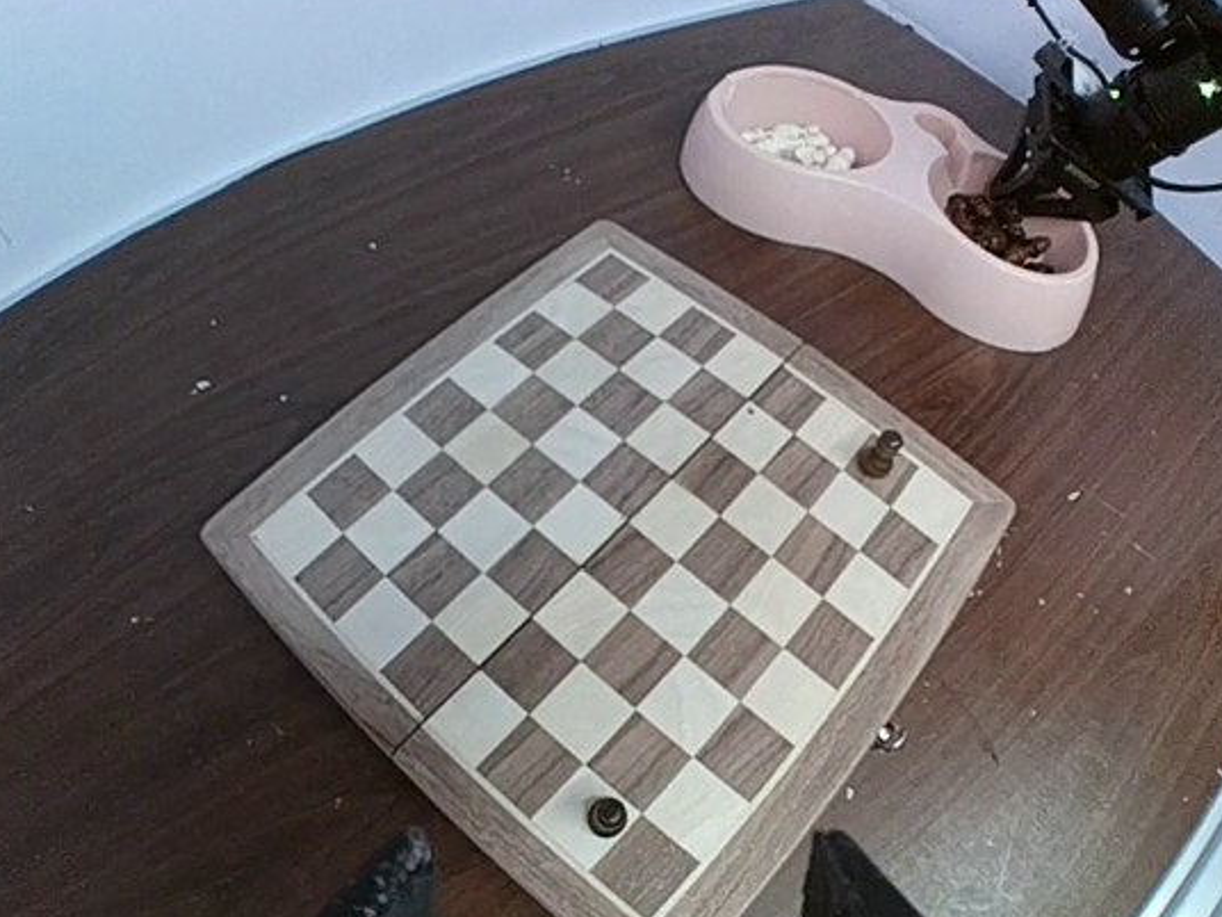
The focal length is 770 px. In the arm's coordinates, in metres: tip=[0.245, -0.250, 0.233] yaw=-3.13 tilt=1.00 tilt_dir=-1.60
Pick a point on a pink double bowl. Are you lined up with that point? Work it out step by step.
Pink double bowl: at (878, 215)
Where the gripper would land if lowered vertically: (594, 897)
Error right in the picture ≈ 0.172 m
Error up in the picture ≈ 0.374 m
Picture right, in the arm's axes = (cos(yaw), sin(yaw)) = (cos(-3.13), sin(-3.13)) = (-1.000, -0.012)
Picture up, in the arm's axes = (-sin(yaw), cos(yaw)) = (0.012, -1.000)
Move = error right × picture right + error up × picture up = 0.172 × (-1.000, -0.012) + 0.374 × (0.012, -1.000) = (-0.168, -0.376) m
New position = tip + move = (0.245, -0.250) + (-0.168, -0.376) = (0.077, -0.626) m
Distance to move = √((-0.168)² + (-0.376)²) = 0.412 m
Lined up (within 0.02 m)? 0.412 ≥ 0.02, so no
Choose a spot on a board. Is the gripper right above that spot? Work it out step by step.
Board: at (589, 562)
Where the gripper would land if lowered vertically: (594, 897)
Error right in the picture ≈ -0.004 m
Error up in the picture ≈ 0.140 m
Picture right, in the arm's axes = (cos(yaw), sin(yaw)) = (cos(-3.13), sin(-3.13)) = (-1.000, -0.012)
Picture up, in the arm's axes = (-sin(yaw), cos(yaw)) = (0.012, -1.000)
Move = error right × picture right + error up × picture up = -0.004 × (-1.000, -0.012) + 0.140 × (0.012, -1.000) = (0.006, -0.140) m
New position = tip + move = (0.245, -0.250) + (0.006, -0.140) = (0.251, -0.390) m
Distance to move = √(0.006² + (-0.140)²) = 0.140 m
Lined up (within 0.02 m)? 0.140 ≥ 0.02, so no
